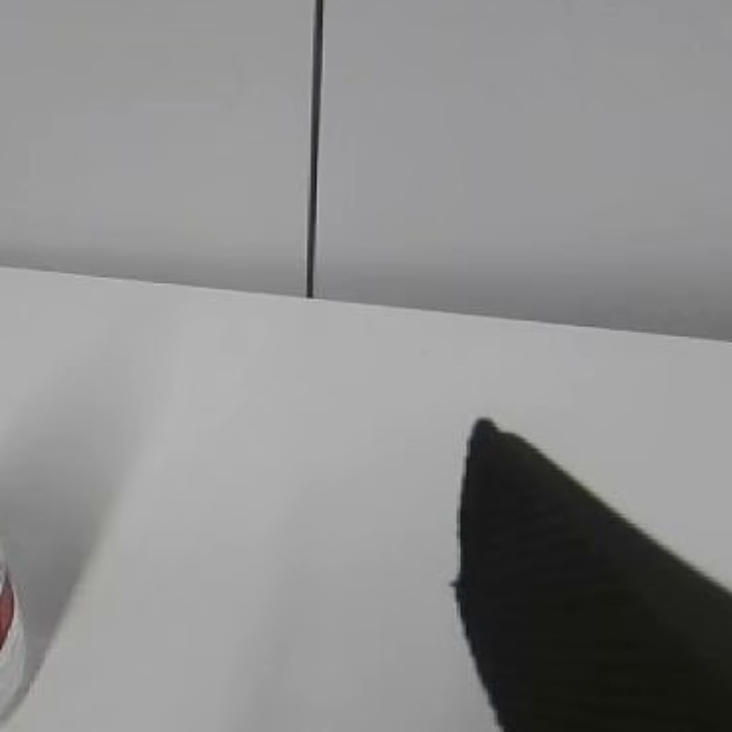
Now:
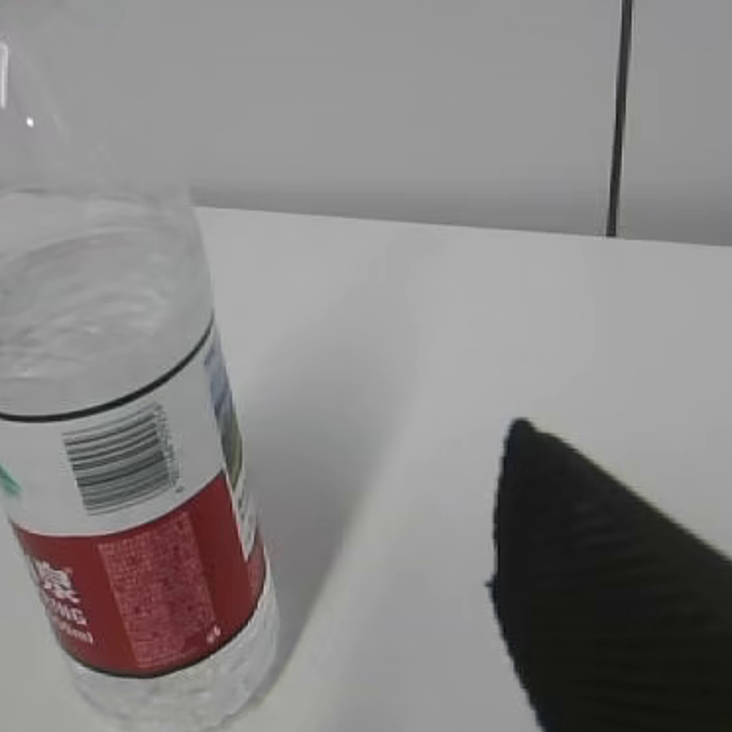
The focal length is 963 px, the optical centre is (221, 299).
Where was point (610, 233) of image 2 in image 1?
[309, 293]
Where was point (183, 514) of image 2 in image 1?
out of view
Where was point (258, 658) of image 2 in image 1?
[8, 680]
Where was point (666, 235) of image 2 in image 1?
[349, 295]
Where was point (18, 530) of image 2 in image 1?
out of view
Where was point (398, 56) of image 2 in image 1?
[132, 141]
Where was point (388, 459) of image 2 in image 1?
[123, 498]
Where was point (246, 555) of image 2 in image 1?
out of view
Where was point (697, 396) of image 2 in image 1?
[364, 433]
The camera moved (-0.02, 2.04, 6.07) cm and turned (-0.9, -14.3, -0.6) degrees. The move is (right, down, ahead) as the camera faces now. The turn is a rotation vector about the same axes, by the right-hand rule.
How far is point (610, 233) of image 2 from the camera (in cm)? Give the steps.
Match in image 1: (309, 293)
Lens distortion: small
Corrected for the turn = (309, 293) rotated by (0.9, 14.3, 0.6) degrees = (563, 279)
Shift in x = 563 - 610 = -47 px
Pixels from centre = 563 - 221 = 342 px
Depth = (focal length · move right - pixels from centre · move ahead) / shift = (963 · (-0.02) - 342 · 6.07) / (-47) = (-19.26 - 2075.94) / (-47) = -2095.2 / (-47) = 44.6 cm
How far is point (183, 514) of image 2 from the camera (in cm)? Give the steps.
Match in image 1: out of view, so can't triangulate
Estimated depth ≈ 22.8 cm
